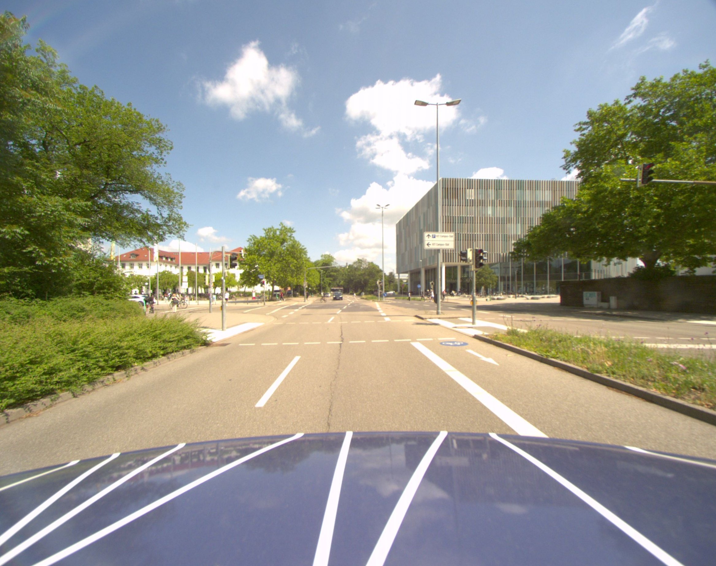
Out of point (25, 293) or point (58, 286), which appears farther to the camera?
point (58, 286)

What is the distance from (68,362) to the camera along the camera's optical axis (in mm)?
4473

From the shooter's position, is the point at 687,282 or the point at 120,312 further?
the point at 687,282

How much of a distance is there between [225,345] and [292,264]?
33558 mm

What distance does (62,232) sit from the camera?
37.6 feet

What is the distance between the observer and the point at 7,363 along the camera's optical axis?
11.8 ft

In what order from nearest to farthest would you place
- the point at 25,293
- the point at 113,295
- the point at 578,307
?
the point at 25,293 → the point at 113,295 → the point at 578,307

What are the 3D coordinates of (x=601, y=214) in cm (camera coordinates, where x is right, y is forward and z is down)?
(1474, 1757, -413)

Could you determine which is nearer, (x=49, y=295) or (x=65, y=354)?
(x=65, y=354)

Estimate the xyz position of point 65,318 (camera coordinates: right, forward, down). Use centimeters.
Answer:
(-1107, 1017, 136)

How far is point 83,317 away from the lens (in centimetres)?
1083

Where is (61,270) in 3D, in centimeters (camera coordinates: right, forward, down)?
(-1138, 1035, -47)

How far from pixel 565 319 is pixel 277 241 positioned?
37863 mm

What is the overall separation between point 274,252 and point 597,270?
61897mm

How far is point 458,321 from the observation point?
13822mm

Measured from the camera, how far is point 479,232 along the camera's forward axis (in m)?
67.3

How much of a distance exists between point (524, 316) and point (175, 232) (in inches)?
1050

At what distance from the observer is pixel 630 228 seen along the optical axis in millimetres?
17680

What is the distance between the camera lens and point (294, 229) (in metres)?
46.2

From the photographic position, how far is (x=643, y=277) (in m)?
20.2

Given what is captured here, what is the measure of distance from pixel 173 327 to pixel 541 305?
30.4 m

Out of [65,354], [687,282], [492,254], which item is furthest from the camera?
[492,254]

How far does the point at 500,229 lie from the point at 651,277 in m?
51.6
